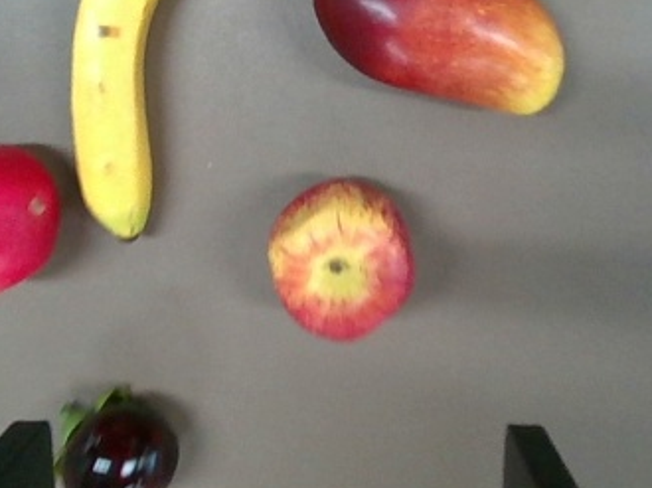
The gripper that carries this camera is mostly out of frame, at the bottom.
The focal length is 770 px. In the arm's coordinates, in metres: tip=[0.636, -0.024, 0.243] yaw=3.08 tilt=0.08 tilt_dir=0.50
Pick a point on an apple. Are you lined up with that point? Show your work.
Apple: at (340, 247)
Spot straight below the gripper: (332, 262)
Error right in the picture ~ 0.004 m
Error up in the picture ~ 0.006 m
Picture right, in the arm's axes = (cos(yaw), sin(yaw)) = (cos(3.08), sin(3.08)) = (-0.998, 0.062)
Picture up, in the arm's axes = (-sin(yaw), cos(yaw)) = (-0.062, -0.998)
Move = error right * picture right + error up * picture up = 0.004 * (-0.998, 0.062) + 0.006 * (-0.062, -0.998) = (-0.004, -0.006) m
Target = tip + move = (0.636, -0.024) + (-0.004, -0.006) = (0.632, -0.030) m
Distance to move = sqrt((-0.004)**2 + (-0.006)**2) = 0.007 m
Lined up (within 0.02 m)? 0.007 < 0.02, so yes
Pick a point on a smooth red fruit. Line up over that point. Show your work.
Smooth red fruit: at (427, 20)
Spot straight below the gripper: (332, 262)
Error right in the picture ~ 0.043 m
Error up in the picture ~ 0.105 m
Picture right, in the arm's axes = (cos(yaw), sin(yaw)) = (cos(3.08), sin(3.08)) = (-0.998, 0.062)
Picture up, in the arm's axes = (-sin(yaw), cos(yaw)) = (-0.062, -0.998)
Move = error right * picture right + error up * picture up = 0.043 * (-0.998, 0.062) + 0.105 * (-0.062, -0.998) = (-0.049, -0.102) m
Target = tip + move = (0.636, -0.024) + (-0.049, -0.102) = (0.587, -0.126) m
Distance to move = sqrt((-0.049)**2 + (-0.102)**2) = 0.113 m
Lined up already (within 0.02 m)? 0.113 >= 0.02, so no
